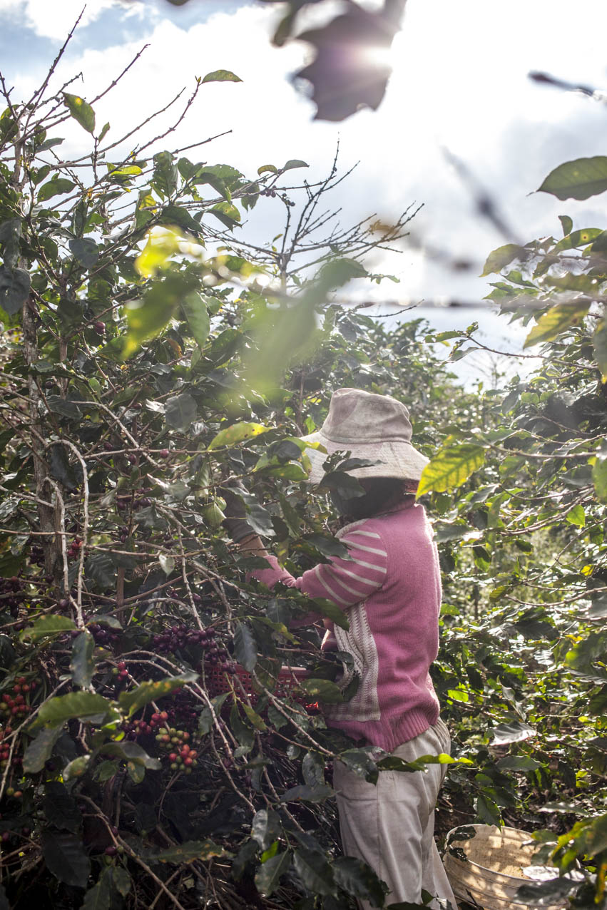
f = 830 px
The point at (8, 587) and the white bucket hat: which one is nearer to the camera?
the point at (8, 587)
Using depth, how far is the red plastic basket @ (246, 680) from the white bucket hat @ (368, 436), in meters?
0.68 metres
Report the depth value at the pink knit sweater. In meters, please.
1.98 metres
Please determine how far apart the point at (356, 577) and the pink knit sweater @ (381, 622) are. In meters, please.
0.13 metres
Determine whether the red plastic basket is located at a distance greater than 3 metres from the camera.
no
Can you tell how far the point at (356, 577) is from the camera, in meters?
1.94 metres
